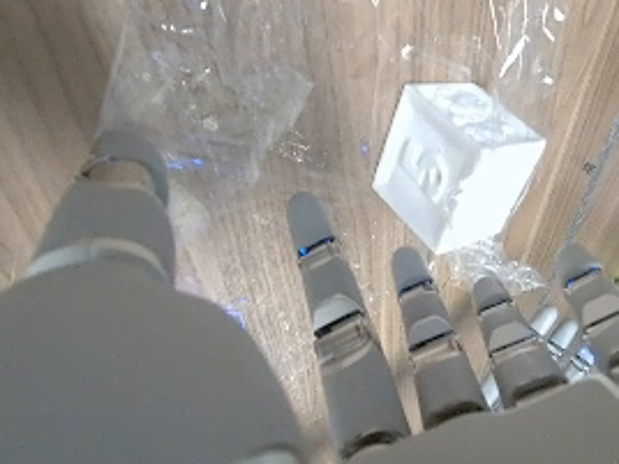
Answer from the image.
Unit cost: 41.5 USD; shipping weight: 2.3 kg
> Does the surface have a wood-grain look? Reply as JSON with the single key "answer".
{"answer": "yes"}
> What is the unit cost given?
The unit cost is 41.5 USD.
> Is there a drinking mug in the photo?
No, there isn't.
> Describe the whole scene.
A grey robotic hand with jointed fingers reaches over a light brown, wood-grain surface. A white cube with raised designs on its faces sits beyond the fingers, and crinkled clear plastic lies around it.
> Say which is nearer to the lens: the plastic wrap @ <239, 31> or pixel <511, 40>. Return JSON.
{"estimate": "plastic wrap @ <239, 31>"}
